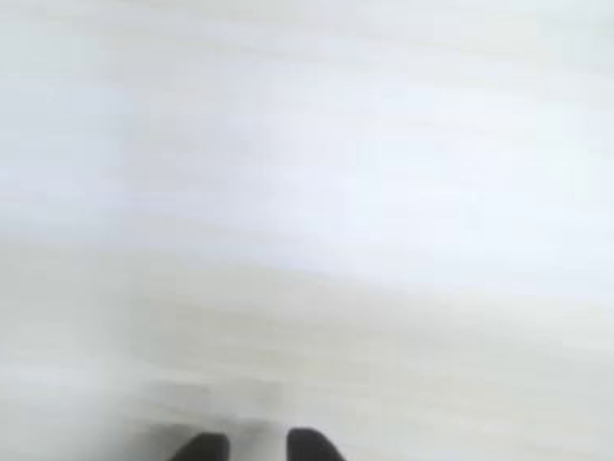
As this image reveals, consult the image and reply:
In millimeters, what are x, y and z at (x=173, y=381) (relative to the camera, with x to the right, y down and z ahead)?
(-29, 33, 118)

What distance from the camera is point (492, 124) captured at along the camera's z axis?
0.140m

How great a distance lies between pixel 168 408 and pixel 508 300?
8.0cm

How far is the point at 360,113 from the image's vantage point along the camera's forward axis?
0.132 m

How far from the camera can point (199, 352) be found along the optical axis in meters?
0.120

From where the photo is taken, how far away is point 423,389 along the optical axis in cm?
13.2

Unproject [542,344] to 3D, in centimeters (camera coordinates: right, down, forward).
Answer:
(5.2, 2.6, 13.9)

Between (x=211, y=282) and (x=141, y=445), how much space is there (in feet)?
0.129

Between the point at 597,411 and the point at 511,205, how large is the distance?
0.166 ft

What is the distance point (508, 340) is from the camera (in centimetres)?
13.7

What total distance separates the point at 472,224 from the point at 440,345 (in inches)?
1.10

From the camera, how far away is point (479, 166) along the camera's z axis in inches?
5.44

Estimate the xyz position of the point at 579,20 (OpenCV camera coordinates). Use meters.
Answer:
(0.059, -0.046, 0.146)

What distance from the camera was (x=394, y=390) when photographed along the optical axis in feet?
0.429

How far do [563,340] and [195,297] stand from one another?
0.083m

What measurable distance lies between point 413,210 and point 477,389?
43mm

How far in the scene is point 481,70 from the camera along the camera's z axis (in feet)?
0.459

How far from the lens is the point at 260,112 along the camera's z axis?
0.127 m
